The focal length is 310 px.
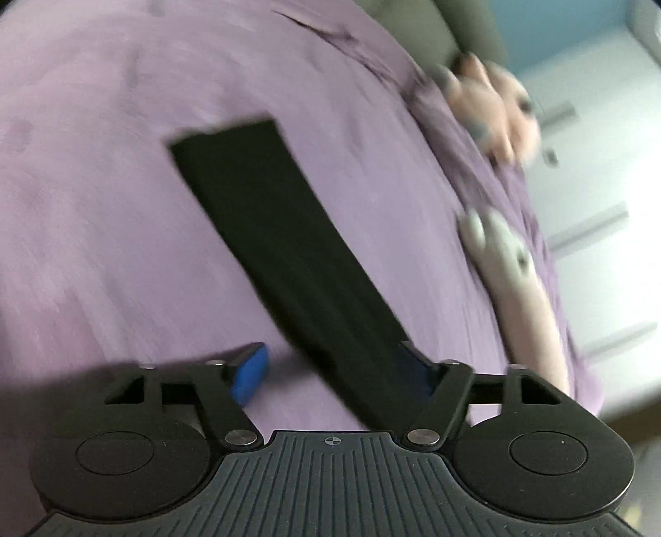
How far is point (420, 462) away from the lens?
5.3cm

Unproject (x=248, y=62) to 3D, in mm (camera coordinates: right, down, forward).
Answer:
(-80, -204, 239)

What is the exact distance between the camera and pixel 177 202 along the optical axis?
0.147 metres

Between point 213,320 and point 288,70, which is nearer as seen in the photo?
point 213,320

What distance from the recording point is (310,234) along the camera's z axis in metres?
0.217

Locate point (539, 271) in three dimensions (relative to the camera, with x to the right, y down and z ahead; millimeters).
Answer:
(582, -7, 723)

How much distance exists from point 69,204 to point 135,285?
52 mm

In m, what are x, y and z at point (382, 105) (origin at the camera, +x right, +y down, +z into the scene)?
(0.098, -0.322, 0.525)

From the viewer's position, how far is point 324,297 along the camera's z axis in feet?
0.661

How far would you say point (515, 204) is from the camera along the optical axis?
0.831m

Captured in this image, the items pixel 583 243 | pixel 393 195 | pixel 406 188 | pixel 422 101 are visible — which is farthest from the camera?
pixel 583 243

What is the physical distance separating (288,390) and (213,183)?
126 mm

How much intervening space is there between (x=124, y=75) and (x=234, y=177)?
111mm

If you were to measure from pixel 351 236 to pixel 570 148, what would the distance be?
2194 millimetres

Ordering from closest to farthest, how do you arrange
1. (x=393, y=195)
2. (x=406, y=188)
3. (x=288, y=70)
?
(x=288, y=70) < (x=393, y=195) < (x=406, y=188)

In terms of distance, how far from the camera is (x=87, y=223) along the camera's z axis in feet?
0.350

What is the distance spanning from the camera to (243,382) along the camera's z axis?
10.2 cm

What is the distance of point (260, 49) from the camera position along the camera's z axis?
26.6 cm

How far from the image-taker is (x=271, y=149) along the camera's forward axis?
22.0 cm

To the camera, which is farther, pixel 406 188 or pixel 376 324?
pixel 406 188

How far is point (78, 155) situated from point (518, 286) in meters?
0.653

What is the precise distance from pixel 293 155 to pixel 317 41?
1.116 ft

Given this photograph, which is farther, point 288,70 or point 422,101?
point 422,101
